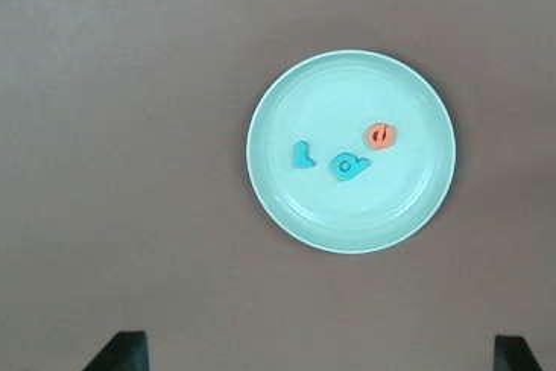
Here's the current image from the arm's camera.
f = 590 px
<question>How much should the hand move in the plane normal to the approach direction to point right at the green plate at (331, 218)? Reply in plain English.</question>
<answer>It's 1.9cm left and 7.4cm down in the gripper's frame.</answer>
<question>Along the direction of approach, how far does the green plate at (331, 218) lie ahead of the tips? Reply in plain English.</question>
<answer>Around 42.4cm forward.</answer>
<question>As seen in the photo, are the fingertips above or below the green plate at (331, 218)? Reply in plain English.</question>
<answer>In the photo, the fingertips are below the green plate at (331, 218).</answer>
